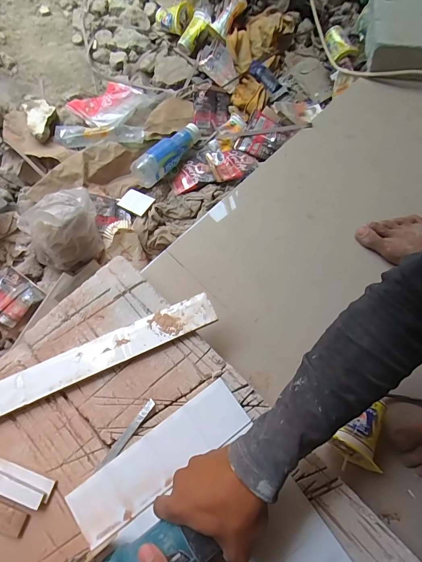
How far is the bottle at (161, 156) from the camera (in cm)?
69.6
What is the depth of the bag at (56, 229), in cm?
61.5
